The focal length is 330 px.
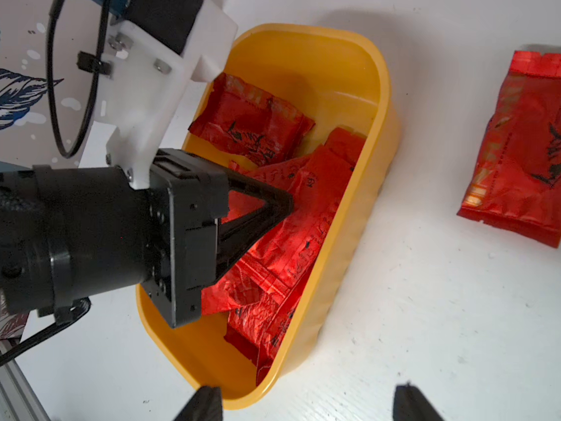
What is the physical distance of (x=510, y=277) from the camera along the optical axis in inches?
7.49

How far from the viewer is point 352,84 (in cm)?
25.8

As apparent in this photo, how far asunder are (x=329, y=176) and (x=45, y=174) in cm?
15.7

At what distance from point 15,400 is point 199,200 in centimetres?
56.1

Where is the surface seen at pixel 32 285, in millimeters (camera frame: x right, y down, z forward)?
(-91, 26, 129)

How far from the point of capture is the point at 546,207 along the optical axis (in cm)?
17.4

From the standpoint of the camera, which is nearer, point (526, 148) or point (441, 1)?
point (526, 148)

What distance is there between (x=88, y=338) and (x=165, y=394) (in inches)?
6.25

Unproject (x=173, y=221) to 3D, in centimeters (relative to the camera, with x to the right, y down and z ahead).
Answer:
(-4.5, 0.5, 14.5)

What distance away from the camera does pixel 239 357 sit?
26.0cm

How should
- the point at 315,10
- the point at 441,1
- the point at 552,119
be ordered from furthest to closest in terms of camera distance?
the point at 315,10
the point at 441,1
the point at 552,119

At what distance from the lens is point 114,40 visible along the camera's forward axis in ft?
0.553

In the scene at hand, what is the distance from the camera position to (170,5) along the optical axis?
163 mm

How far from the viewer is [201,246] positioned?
155 millimetres

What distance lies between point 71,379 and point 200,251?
0.404 m

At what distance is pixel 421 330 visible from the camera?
8.39 inches

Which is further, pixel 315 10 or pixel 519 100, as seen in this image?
pixel 315 10

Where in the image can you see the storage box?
(384, 89)
